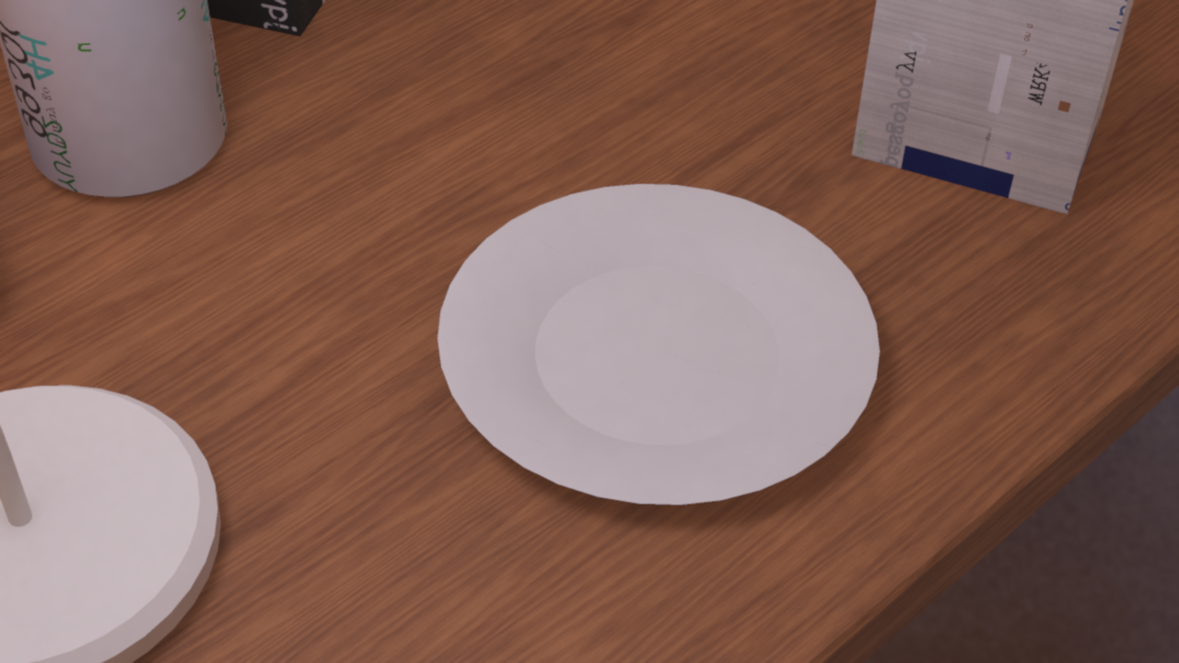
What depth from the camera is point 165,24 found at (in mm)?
653

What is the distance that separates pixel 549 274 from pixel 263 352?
0.351 feet

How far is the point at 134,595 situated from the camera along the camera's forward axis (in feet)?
1.82

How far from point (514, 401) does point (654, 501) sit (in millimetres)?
65

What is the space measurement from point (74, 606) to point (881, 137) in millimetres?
355

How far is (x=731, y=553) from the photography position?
0.59 meters

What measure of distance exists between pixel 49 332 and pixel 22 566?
11.9cm

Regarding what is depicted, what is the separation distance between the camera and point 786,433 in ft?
2.01

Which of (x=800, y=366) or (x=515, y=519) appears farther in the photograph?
(x=800, y=366)

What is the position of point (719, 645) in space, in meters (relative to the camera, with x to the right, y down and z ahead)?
(0.041, 0.098, 0.566)

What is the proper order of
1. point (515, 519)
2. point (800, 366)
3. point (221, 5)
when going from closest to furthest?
1. point (515, 519)
2. point (800, 366)
3. point (221, 5)

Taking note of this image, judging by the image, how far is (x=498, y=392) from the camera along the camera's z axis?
0.62 meters

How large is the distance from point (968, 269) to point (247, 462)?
0.28 meters

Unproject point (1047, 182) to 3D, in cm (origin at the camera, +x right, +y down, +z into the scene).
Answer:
(17.6, -5.7, 69.9)

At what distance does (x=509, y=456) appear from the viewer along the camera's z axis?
599 mm

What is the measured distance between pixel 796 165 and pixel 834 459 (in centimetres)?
15.1

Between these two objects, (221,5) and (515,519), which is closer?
(515,519)

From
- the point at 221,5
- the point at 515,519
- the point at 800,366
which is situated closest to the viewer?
the point at 515,519

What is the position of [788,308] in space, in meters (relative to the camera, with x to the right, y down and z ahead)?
(0.072, -0.008, 0.657)

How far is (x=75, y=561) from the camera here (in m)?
0.56

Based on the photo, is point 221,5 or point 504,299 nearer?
point 504,299

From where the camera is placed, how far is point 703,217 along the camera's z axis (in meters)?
0.68

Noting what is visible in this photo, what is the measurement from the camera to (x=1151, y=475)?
1.74m
